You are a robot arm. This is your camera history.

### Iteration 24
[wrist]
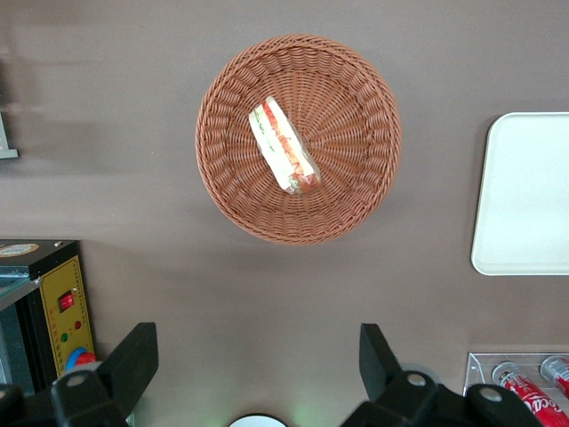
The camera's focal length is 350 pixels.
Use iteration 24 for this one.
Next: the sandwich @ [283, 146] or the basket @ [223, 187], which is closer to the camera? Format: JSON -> {"answer": "sandwich"}

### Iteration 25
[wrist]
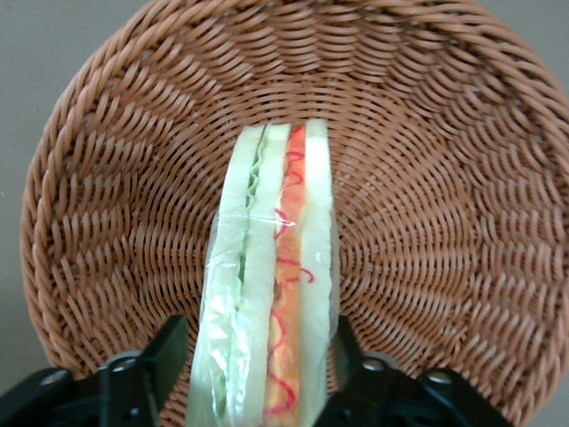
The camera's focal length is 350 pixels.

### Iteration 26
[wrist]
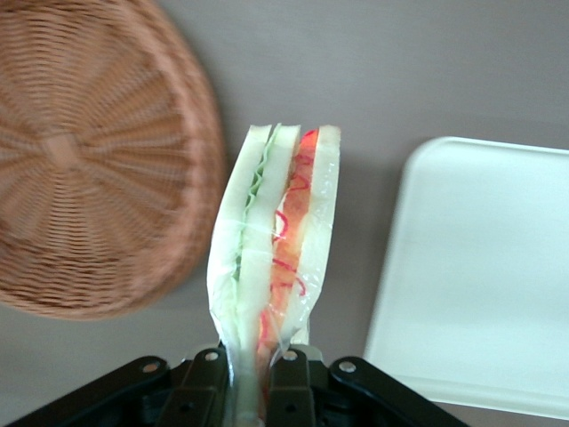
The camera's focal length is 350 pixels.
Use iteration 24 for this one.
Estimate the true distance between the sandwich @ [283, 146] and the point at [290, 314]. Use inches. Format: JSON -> {"answer_in": 12.5}
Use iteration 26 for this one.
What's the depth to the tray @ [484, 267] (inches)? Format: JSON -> {"answer_in": 12.6}
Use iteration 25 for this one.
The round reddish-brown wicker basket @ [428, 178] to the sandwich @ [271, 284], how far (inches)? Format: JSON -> {"answer_in": 5.0}
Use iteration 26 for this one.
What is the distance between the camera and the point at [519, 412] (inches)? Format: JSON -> {"answer_in": 14.4}
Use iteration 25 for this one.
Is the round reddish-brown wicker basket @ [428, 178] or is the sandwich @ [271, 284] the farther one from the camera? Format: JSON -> {"answer": "round reddish-brown wicker basket"}
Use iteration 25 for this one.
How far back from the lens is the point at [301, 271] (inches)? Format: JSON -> {"answer_in": 5.3}
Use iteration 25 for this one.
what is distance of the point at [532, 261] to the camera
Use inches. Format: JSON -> {"answer_in": 7.4}
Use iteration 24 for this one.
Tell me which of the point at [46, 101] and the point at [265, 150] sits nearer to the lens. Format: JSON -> {"answer": "point at [265, 150]"}
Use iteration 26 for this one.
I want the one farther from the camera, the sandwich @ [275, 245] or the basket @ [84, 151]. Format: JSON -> {"answer": "basket"}
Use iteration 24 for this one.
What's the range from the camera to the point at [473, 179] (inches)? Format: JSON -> {"answer_in": 21.7}
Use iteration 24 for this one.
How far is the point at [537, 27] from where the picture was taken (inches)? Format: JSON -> {"answer_in": 19.4}
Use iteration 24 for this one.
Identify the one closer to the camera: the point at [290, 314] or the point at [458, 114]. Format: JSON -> {"answer": "point at [458, 114]"}
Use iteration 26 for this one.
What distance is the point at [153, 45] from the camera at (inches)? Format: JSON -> {"answer_in": 9.8}
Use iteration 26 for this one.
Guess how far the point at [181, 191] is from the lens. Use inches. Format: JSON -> {"answer_in": 11.8}
